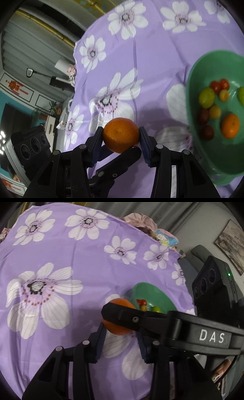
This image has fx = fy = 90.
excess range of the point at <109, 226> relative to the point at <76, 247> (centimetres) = 7.0
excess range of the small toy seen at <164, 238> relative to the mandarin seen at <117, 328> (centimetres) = 45.6
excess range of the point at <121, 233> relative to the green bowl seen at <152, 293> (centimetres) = 14.8
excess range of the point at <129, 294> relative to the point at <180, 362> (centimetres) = 28.0
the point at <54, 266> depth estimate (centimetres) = 22.6
